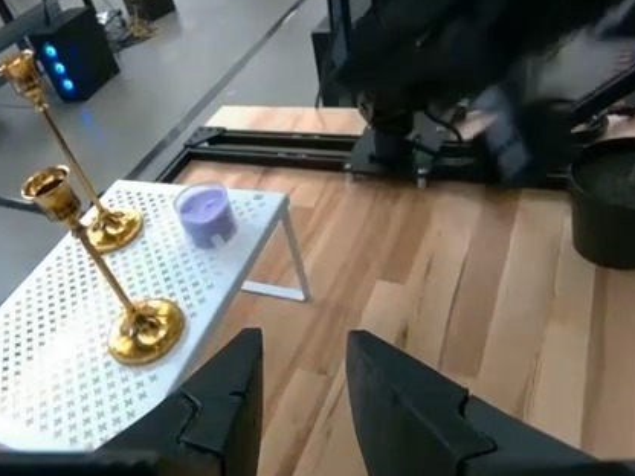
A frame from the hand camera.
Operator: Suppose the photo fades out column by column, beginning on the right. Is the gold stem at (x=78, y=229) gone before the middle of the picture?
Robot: No
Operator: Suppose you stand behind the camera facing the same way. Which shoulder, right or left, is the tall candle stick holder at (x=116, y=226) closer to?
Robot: Left
